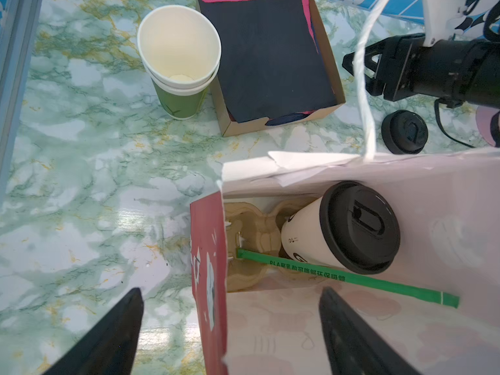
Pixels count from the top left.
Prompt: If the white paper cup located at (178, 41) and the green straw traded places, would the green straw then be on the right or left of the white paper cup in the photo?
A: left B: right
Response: A

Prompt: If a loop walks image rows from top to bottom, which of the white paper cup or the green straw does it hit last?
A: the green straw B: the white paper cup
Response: A

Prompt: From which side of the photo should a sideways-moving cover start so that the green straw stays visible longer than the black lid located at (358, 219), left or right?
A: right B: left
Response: B

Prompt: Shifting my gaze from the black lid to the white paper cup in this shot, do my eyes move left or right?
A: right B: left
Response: B

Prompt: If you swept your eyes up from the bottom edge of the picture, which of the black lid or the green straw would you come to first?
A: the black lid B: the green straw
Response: B

